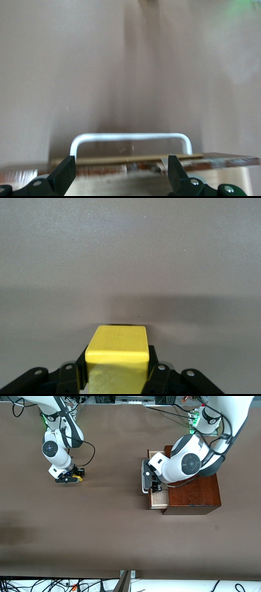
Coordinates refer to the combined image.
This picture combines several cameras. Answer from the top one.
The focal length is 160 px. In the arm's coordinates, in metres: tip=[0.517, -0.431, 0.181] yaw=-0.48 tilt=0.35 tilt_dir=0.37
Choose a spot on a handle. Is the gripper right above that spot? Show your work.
Handle: at (130, 139)
Spot straight below the gripper: (107, 142)
Gap right in the image: about 0.054 m
Gap up in the image: about 0.005 m
Image right, in the arm's axes = (cos(yaw), sin(yaw)) = (cos(-0.48), sin(-0.48)) = (0.887, -0.462)
Image up, in the arm's axes = (-sin(yaw), cos(yaw)) = (0.462, 0.887)
Move = gap right * image right + gap up * image up = 0.054 * (0.887, -0.462) + 0.005 * (0.462, 0.887) = (0.050, -0.021) m
Target = tip + move = (0.517, -0.431) + (0.050, -0.021) = (0.567, -0.452) m
Distance to move = sqrt(0.050^2 + (-0.021)^2) = 0.054 m
Lined up (within 0.02 m)? 0.054 >= 0.02, so no
